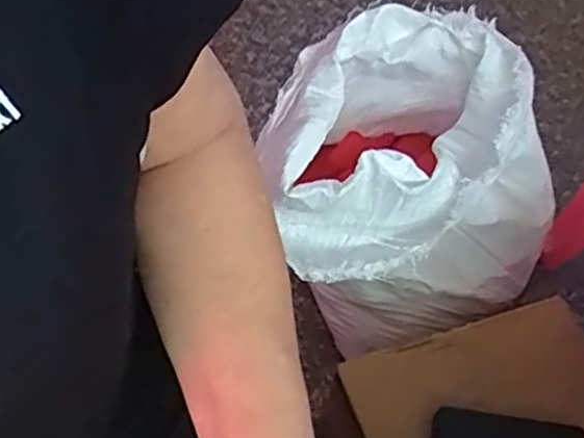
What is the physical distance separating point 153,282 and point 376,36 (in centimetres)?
50.9

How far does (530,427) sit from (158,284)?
1.681 ft

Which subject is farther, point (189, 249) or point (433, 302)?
point (433, 302)

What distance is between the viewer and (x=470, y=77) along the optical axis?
0.815 metres

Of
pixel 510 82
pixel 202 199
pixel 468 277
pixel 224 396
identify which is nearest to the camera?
pixel 224 396

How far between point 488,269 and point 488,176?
0.527 feet

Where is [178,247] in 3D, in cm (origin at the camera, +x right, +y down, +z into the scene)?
(-5.6, 1.5, 34.9)

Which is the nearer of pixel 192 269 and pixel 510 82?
pixel 192 269

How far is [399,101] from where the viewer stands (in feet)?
2.890

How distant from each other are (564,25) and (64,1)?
1303 mm

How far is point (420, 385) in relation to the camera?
2.377 ft

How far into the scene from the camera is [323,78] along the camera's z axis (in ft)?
2.514

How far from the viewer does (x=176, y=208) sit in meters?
0.358

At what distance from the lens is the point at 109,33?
0.767ft

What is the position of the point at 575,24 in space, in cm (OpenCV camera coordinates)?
(53.2, -35.7, 136.2)

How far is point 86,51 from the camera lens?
22.7 centimetres

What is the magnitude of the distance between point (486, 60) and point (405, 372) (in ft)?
1.126

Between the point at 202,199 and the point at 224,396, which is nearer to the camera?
the point at 224,396

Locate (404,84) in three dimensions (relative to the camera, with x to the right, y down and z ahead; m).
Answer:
(0.133, -0.154, 0.850)

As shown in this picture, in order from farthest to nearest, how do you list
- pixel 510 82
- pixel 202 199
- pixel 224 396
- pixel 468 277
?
1. pixel 468 277
2. pixel 510 82
3. pixel 202 199
4. pixel 224 396

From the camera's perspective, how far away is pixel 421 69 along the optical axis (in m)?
0.809

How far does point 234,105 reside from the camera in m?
0.383

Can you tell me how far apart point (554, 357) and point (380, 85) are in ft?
1.233
